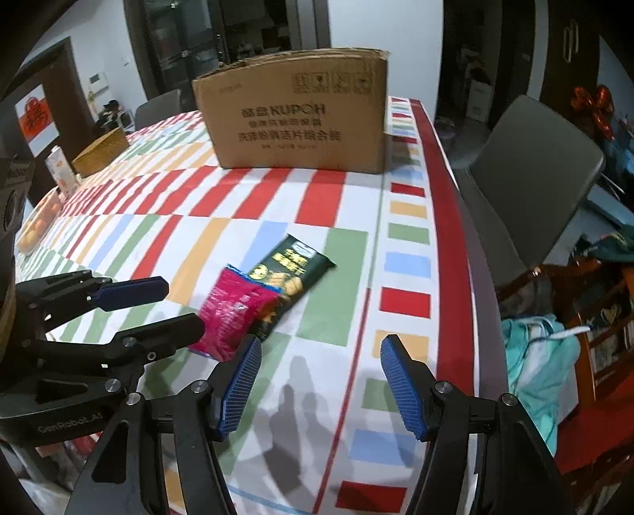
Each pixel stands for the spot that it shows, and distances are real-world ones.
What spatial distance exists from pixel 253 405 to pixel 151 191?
377 mm

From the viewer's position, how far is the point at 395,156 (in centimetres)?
30.6

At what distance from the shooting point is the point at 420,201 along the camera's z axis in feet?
0.809

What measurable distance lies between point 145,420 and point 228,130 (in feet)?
1.046

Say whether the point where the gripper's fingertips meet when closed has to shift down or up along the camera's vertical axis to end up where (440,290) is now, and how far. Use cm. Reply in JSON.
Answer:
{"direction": "up", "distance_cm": 2.2}

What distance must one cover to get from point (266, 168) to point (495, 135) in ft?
2.209

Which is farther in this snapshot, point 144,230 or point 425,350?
point 144,230

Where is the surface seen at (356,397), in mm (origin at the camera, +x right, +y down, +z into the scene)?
(23, 81, 143)

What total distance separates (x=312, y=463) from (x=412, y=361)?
0.095 meters

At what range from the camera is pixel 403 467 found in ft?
0.359

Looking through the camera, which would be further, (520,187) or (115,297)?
(520,187)

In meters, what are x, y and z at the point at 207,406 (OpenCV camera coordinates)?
(-0.040, 0.047, 0.069)

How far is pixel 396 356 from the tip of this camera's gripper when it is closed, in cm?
4.5

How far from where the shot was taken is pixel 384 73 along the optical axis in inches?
6.78

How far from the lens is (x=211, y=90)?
21.1cm

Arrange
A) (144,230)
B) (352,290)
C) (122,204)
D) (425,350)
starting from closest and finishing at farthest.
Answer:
(425,350)
(352,290)
(144,230)
(122,204)

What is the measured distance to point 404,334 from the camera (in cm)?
16.5

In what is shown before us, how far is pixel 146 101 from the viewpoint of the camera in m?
1.273

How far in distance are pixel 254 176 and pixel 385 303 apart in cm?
23.6

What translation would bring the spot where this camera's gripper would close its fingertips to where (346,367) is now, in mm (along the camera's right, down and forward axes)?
(16, 27, 26)

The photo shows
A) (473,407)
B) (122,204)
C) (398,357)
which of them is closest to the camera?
(473,407)

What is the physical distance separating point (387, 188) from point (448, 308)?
15.6 cm

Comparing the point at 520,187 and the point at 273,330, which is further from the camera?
the point at 520,187

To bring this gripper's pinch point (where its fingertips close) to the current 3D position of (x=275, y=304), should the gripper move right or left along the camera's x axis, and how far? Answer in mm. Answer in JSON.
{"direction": "left", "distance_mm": 33}

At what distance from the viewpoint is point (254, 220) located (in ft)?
0.811

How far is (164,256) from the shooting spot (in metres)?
0.231

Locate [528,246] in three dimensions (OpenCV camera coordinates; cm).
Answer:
(50.0, -6.3, 42.8)
